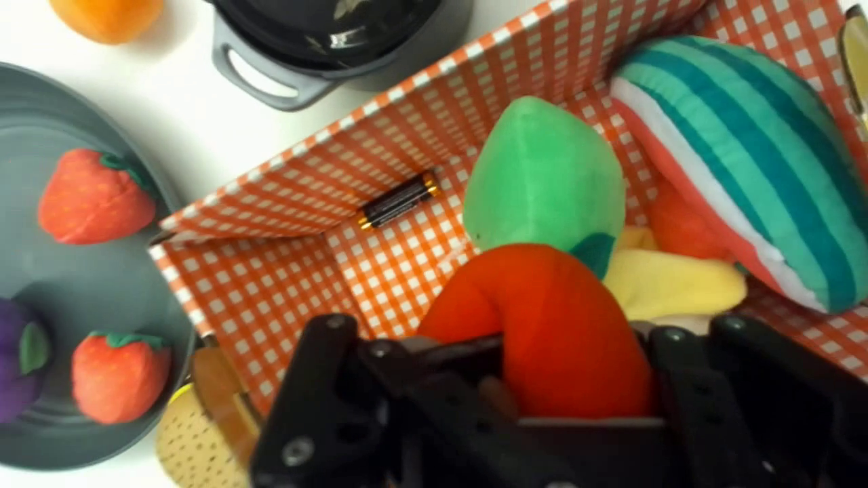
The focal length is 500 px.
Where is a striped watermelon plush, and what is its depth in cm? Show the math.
Pixel: (759, 155)
Edges: (710, 209), (826, 106)
Size in the image = sqrt((826 - 710)^2 + (209 - 106)^2) = 155 px
True size ≈ 5.6 cm
Depth = focal length * true size / size in the image = 500 * 5.6 / 155 = 18.1 cm
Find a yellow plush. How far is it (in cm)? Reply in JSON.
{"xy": [677, 284], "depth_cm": 21.3}
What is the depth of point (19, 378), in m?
0.310
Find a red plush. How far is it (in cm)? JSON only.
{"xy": [542, 318], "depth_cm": 12.2}
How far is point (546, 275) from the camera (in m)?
0.133
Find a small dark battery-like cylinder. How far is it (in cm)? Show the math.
Pixel: (398, 201)
Edges: (357, 223), (437, 180)
Size in the image = sqrt((437 - 357)^2 + (223 - 180)^2) = 91 px
True size ≈ 5.2 cm
Depth = focal length * true size / size in the image = 500 * 5.2 / 91 = 28.6 cm
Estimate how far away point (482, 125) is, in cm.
24.3
